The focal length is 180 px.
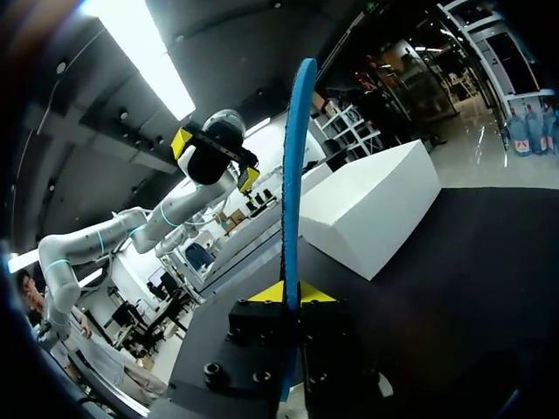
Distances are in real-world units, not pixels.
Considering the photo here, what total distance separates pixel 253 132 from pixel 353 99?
2.713m

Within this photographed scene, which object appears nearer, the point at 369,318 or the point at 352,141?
the point at 369,318

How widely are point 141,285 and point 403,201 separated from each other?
6.219 m

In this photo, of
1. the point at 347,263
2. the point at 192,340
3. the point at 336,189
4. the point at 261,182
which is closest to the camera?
the point at 347,263

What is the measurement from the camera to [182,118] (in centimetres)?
185.8

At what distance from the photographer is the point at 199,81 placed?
2.359 metres

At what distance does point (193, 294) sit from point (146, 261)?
377.9 cm

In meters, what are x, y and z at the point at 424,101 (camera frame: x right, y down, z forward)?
(3.484, -2.989, 3.196)

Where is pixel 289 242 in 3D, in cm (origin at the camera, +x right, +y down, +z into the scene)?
(-0.2, 1.3, 8.6)

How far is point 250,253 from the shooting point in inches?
43.22

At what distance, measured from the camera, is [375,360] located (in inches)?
6.44

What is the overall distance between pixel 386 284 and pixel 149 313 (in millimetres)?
6142

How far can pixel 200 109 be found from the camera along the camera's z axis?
322.0 centimetres

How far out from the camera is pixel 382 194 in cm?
28.7

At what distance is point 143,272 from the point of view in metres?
3.855

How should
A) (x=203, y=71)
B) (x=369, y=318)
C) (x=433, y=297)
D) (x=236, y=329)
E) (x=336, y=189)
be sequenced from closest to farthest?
(x=236, y=329), (x=433, y=297), (x=369, y=318), (x=336, y=189), (x=203, y=71)

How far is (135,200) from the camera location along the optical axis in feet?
12.387

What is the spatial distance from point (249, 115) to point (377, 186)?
4985 mm

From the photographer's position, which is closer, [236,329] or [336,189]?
[236,329]

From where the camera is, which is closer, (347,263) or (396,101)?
(347,263)

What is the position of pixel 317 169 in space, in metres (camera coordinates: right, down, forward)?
(0.186, -0.340, 1.346)

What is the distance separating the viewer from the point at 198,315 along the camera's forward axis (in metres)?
0.689

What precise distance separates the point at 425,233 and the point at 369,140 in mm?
4075
